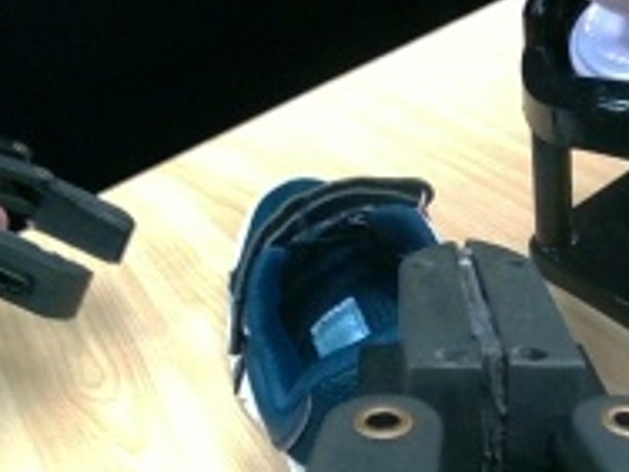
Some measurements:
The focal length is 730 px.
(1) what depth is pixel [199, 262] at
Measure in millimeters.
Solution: 398 millimeters
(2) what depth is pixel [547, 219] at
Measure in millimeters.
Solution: 309 millimeters
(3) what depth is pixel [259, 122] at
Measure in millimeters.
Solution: 512 millimeters
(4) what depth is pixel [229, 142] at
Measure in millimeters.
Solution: 498 millimeters
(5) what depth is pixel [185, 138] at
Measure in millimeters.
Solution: 1229 millimeters
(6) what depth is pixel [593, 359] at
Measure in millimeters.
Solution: 277 millimeters
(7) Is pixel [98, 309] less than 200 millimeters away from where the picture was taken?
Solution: no
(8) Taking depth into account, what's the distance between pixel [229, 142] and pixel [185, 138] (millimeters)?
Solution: 752 millimeters
